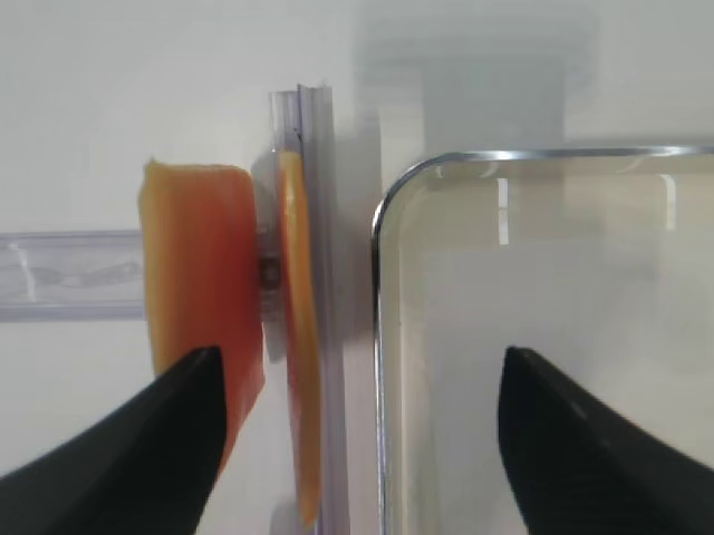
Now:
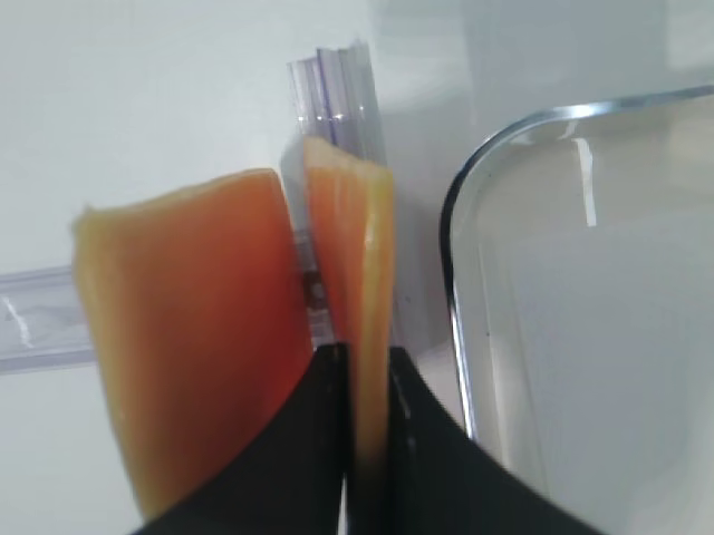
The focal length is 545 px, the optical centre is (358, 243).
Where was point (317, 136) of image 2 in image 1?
[288, 151]
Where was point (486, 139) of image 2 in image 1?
[413, 171]
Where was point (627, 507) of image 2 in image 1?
[494, 475]
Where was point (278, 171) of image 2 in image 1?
[250, 174]
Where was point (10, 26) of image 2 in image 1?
[39, 27]
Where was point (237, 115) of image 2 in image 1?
[222, 126]
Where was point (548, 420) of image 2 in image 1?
[439, 398]
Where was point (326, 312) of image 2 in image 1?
[274, 292]
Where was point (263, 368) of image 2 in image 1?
[232, 312]
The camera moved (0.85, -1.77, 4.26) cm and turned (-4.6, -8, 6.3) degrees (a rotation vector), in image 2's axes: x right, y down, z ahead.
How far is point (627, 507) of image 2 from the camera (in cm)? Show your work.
Same point in image 1: (494, 475)
Lens distortion: small
Corrected for the turn = (494, 475) rotated by (4.6, 8, -6.3) degrees = (596, 414)
Disparity in y = 414 - 507 = -93 px
Pixels from centre = 414 - 243 = 171 px
Depth = (focal length × move down - pixels from centre × move ahead) / disparity = (545 × (-1.77) - 171 × 4.26) / (-93) = (-964.65 - 728.46) / (-93) = -1693.11 / (-93) = 18.2 cm
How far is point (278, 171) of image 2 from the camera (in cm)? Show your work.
Same point in image 1: (250, 174)
Lens distortion: small
Corrected for the turn = (250, 174) rotated by (4.6, 8, -6.3) degrees = (317, 139)
Disparity in x = 317 - 278 = 39 px
Pixels from centre = 317 - 358 = -41 px
Depth = (focal length × move right - pixels from centre × move ahead) / disparity = (545 × 0.85 - (-41) × 4.26) / 39 = (463.25 - (-174.66)) / 39 = 637.91 / 39 = 16.4 cm
